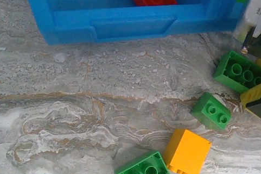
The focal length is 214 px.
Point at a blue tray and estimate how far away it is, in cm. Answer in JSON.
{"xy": [122, 26], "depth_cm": 18.4}
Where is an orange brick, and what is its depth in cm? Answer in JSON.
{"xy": [187, 152], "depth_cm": 20.7}
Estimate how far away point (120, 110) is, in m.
0.226
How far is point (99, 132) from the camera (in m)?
0.220
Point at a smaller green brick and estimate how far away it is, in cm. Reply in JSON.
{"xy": [211, 110], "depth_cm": 21.9}
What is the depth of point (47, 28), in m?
0.163
